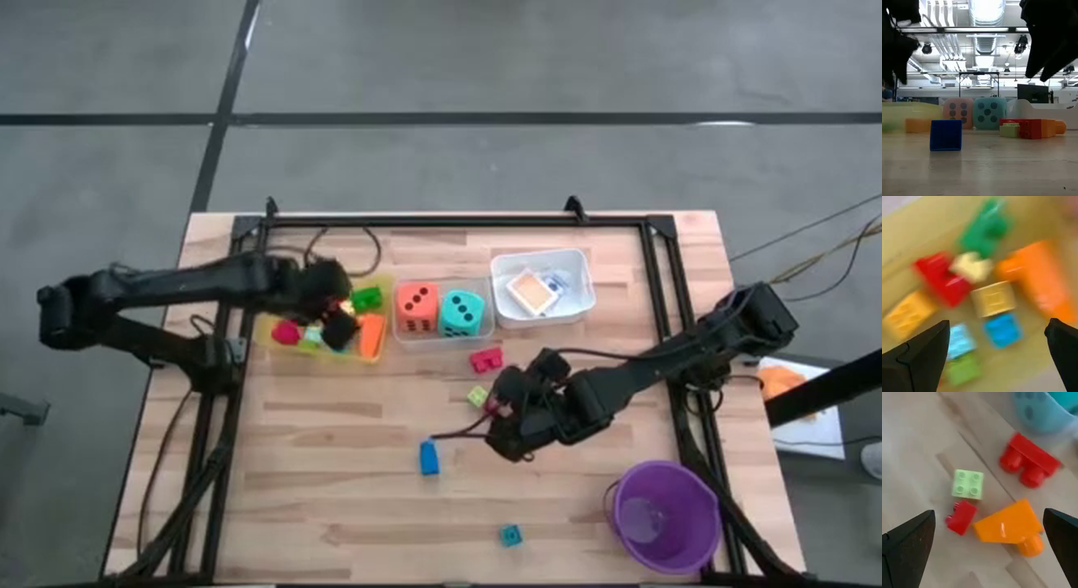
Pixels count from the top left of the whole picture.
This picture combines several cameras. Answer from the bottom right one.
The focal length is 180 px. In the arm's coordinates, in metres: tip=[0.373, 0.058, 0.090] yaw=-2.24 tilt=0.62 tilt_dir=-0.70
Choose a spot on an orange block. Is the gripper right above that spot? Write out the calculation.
Orange block: at (1007, 526)
Spot straight below the gripper: (986, 525)
Error right in the picture ≈ 0.022 m
Error up in the picture ≈ 0.000 m
Picture right, in the arm's axes = (cos(yaw), sin(yaw)) = (cos(-2.24), sin(-2.24)) = (-0.620, -0.784)
Picture up, in the arm's axes = (-sin(yaw), cos(yaw)) = (0.784, -0.620)
Move = error right · picture right + error up · picture up = 0.022 · (-0.620, -0.784) + 0.000 · (0.784, -0.620) = (-0.014, -0.017) m
Goal = tip + move = (0.373, 0.058) + (-0.014, -0.017) = (0.359, 0.041) m
Distance to move = √((-0.014)² + (-0.017)²) = 0.022 m
Lined up (within 0.02 m)? 0.022 ≥ 0.02, so no
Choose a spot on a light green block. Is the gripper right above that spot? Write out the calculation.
Light green block: at (968, 483)
Spot straight below the gripper: (986, 525)
Error right in the picture ≈ -0.019 m
Error up in the picture ≈ 0.046 m
Picture right, in the arm's axes = (cos(yaw), sin(yaw)) = (cos(-2.24), sin(-2.24)) = (-0.620, -0.784)
Picture up, in the arm's axes = (-sin(yaw), cos(yaw)) = (0.784, -0.620)
Move = error right · picture right + error up · picture up = -0.019 · (-0.620, -0.784) + 0.046 · (0.784, -0.620) = (0.048, -0.014) m
Goal = tip + move = (0.373, 0.058) + (0.048, -0.014) = (0.421, 0.044) m
Distance to move = √(0.048² + (-0.014)²) = 0.050 m
Lined up (within 0.02 m)? 0.050 ≥ 0.02, so no
